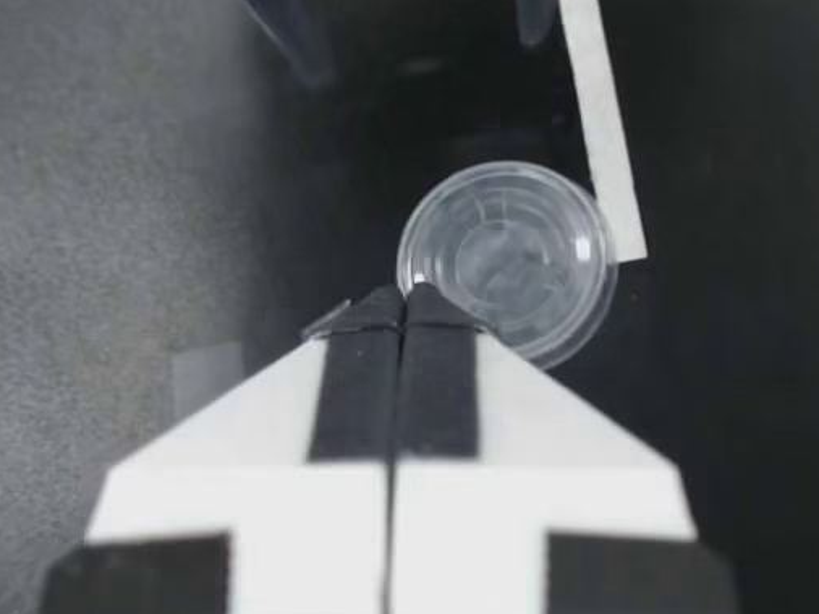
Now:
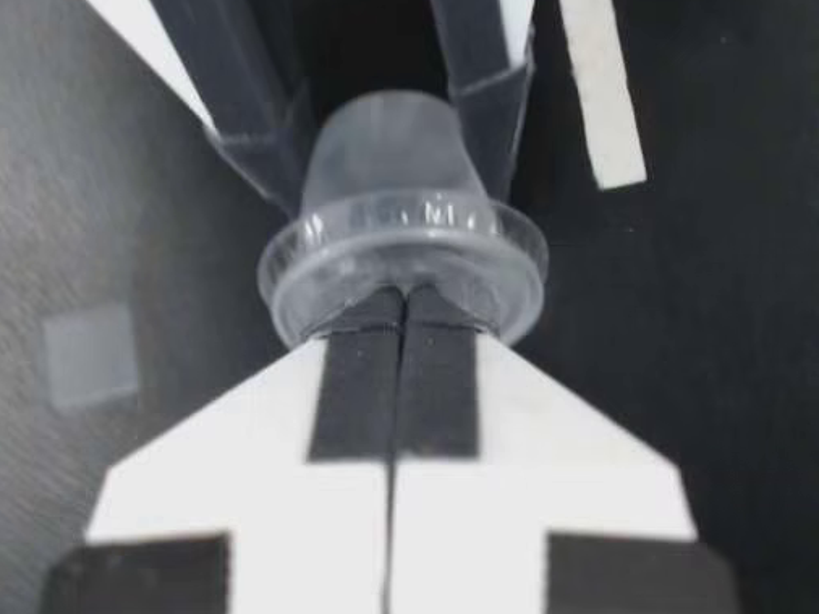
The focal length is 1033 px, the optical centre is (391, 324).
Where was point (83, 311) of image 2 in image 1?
[205, 350]
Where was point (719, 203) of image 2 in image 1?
[702, 277]
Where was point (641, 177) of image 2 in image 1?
[643, 255]
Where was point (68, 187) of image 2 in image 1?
[198, 254]
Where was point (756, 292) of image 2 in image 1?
[730, 345]
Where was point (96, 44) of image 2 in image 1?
[225, 147]
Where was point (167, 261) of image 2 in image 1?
[273, 312]
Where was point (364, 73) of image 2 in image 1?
[433, 175]
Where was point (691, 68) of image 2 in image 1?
[682, 178]
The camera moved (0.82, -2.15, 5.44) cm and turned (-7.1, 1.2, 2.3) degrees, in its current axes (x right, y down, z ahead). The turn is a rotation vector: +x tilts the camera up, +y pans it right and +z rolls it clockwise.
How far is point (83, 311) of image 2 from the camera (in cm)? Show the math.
Match in image 1: (205, 350)
Lens distortion: small
Corrected for the turn = (205, 350) rotated by (7.1, -1.2, -2.3) degrees = (180, 229)
Shift in x = 180 - 83 = 97 px
Pixels from centre = 180 - 391 = -211 px
Depth = (focal length * move right - pixels from centre * move ahead) / shift = (1033 * 0.82 - (-211) * 5.44) / 97 = (847.06 - (-1147.84)) / 97 = 1994.9 / 97 = 20.6 cm
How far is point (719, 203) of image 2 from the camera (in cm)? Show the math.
Match in image 1: (702, 277)
Lens distortion: small
Corrected for the turn = (702, 277) rotated by (7.1, -1.2, -2.3) degrees = (678, 136)
Shift in y = 136 - 203 = -67 px
Pixels from centre = 136 - 324 = -188 px
Depth = (focal length * move down - pixels from centre * move ahead) / shift = (1033 * (-2.15) - (-188) * 5.44) / (-67) = (-2220.95 - (-1022.72)) / (-67) = -1198.23 / (-67) = 17.9 cm
